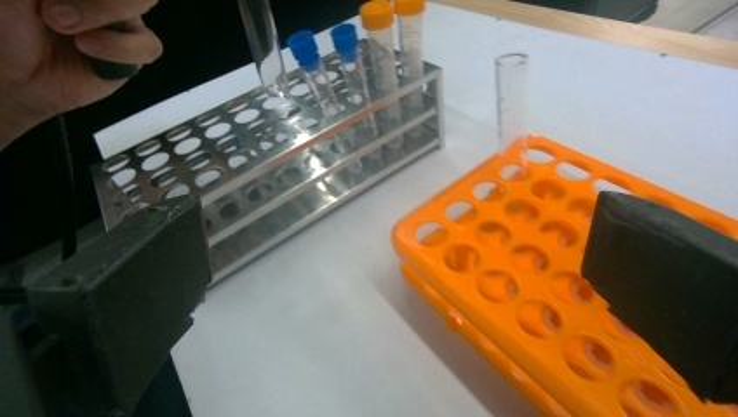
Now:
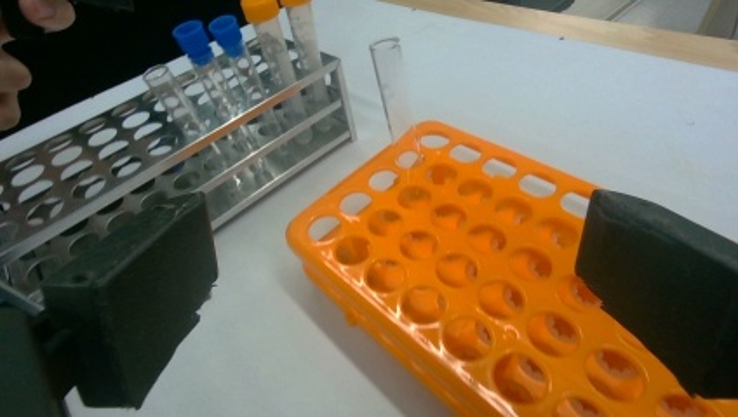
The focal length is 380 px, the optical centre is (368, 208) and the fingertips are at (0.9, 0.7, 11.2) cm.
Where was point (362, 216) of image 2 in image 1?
[469, 225]
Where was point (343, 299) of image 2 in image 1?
[444, 304]
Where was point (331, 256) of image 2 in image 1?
[436, 260]
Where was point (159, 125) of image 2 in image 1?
[268, 123]
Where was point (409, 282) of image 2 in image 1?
[513, 292]
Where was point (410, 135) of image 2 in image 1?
[515, 148]
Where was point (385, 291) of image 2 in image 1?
[488, 298]
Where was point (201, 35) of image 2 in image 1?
[310, 45]
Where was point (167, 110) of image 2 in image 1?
[275, 109]
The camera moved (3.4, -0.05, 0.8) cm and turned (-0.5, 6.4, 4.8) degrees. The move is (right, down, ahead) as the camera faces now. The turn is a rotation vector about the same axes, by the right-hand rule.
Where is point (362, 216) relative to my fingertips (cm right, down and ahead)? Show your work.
Same point in image 1: (469, 225)
Lens distortion: small
With the camera's turn undone = (469, 225) rotated by (0.5, -6.4, -4.8) degrees = (426, 215)
Disparity in x = 426 - 362 = 64 px
Pixels from centre = 426 - 368 = 58 px
Depth = (focal length * move right - pixels from centre * move ahead) / disparity = (380 * 3.4 - 58 * 0.8) / 64 = (1292 - 46.4) / 64 = 1245.6 / 64 = 19.5 cm
Right of the camera = (x - centre x) * depth / focal length = (362 - 368) * 19.5 / 380 = -0.3 cm
Down from the camera = (y - centre y) * depth / focal length = (216 - 208) * 19.5 / 380 = 0.4 cm
Offset = (right, down, depth) - fingertips = (-0.3, 0.4, 19.5) - (0.9, 0.7, 11.2) = (-1.2, -0.3, 8.3) cm
Would the fingertips close on that exact spot? no
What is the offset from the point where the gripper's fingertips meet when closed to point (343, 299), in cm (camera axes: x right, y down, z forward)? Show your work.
Same point in image 1: (444, 304)
Lens distortion: small
With the camera's turn undone = (444, 304) rotated by (0.5, -6.4, -4.8) degrees = (408, 294)
Disparity in x = 408 - 343 = 65 px
Pixels from centre = 408 - 368 = 40 px
Depth = (focal length * move right - pixels from centre * move ahead) / disparity = (380 * 3.4 - 40 * 0.8) / 65 = (1292 - 32) / 65 = 1260 / 65 = 19.4 cm
Right of the camera = (x - centre x) * depth / focal length = (343 - 368) * 19.4 / 380 = -1.3 cm
Down from the camera = (y - centre y) * depth / focal length = (299 - 208) * 19.4 / 380 = 4.6 cm
Offset = (right, down, depth) - fingertips = (-1.3, 4.6, 19.4) - (0.9, 0.7, 11.2) = (-2.2, 3.9, 8.2) cm
Would the fingertips close on that exact spot? no
